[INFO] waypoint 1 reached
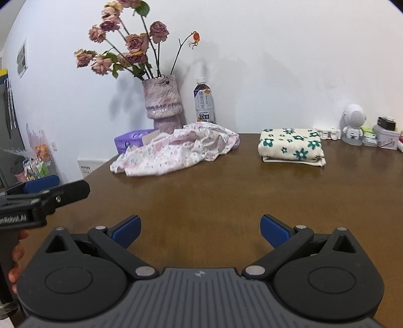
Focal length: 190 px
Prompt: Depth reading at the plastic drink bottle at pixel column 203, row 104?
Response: roughly 24 inches

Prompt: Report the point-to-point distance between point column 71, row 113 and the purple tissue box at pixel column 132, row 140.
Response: roughly 33 inches

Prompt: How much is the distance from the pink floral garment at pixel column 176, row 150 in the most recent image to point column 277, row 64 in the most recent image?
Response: roughly 17 inches

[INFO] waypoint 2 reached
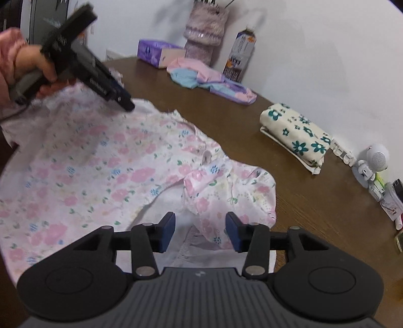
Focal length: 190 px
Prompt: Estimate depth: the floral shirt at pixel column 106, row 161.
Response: roughly 9 inches

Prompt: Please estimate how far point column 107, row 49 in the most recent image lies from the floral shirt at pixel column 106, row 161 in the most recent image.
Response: roughly 52 inches

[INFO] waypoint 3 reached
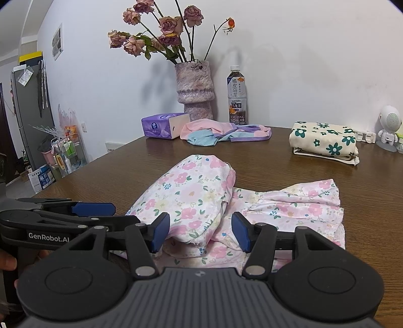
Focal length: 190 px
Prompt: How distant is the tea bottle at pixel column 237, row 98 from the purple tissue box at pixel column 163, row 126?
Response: roughly 10 inches

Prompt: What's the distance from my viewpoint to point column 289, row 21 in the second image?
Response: roughly 15 inches

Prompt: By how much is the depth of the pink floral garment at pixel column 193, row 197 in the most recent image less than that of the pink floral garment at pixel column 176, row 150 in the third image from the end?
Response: 11 inches

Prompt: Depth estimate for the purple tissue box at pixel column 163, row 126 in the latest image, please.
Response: roughly 22 inches

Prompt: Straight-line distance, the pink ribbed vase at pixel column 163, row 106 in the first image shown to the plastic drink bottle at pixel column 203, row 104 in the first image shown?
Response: roughly 5 inches

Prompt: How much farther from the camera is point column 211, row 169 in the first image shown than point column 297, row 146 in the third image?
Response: 3 inches

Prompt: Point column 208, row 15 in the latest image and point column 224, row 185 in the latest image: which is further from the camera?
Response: point column 208, row 15 in the latest image

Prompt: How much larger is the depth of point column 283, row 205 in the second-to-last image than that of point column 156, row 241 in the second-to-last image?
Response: roughly 7 inches

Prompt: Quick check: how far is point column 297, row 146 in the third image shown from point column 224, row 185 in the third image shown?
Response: roughly 10 inches

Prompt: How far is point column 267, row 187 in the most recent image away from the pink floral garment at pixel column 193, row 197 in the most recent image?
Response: roughly 5 inches

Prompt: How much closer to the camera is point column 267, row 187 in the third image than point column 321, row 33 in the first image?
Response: 4 inches

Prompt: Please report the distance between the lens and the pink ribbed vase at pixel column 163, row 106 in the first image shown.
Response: roughly 24 inches

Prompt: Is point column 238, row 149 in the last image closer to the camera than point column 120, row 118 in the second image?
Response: nope

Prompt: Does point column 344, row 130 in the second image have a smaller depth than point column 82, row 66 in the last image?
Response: yep

